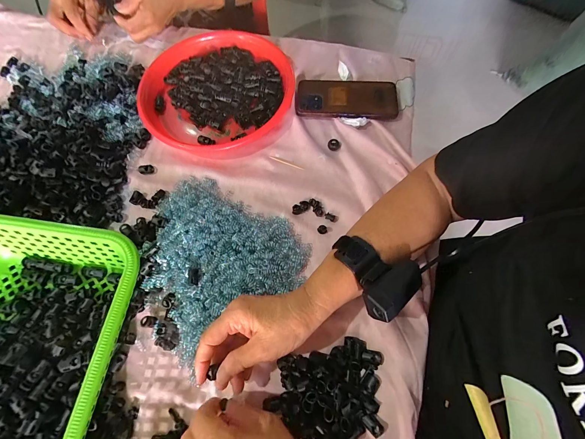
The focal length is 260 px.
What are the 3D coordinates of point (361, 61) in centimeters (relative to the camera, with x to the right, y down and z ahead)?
(12.6, -28.4, 47.7)

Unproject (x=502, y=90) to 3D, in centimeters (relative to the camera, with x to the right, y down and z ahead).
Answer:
(96.6, -59.5, 121.7)

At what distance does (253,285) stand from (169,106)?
1.064ft

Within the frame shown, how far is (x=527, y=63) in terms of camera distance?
40.66 inches

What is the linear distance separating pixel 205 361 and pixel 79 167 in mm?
337

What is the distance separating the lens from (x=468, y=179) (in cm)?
28.9

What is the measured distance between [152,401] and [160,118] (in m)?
0.393

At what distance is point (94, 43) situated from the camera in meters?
0.531

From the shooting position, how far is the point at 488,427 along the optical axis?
0.735ft

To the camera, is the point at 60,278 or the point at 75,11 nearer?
the point at 60,278

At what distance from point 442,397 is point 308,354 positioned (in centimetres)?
14.1

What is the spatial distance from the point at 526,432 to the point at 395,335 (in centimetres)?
11.9

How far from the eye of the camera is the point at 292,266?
343 millimetres

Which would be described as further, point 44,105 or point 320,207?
point 44,105

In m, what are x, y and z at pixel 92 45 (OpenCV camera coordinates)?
(-0.398, -0.346, 0.525)

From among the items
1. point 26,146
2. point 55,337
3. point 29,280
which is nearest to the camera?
point 55,337

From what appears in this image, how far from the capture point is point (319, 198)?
383mm

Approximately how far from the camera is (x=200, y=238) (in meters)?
0.343

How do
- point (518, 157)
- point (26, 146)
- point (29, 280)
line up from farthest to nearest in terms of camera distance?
point (26, 146) → point (29, 280) → point (518, 157)

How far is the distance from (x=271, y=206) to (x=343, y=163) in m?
0.129

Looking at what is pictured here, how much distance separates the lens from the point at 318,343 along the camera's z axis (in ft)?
1.028

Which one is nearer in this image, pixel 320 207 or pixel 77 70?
pixel 320 207

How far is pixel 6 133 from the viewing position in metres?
0.438
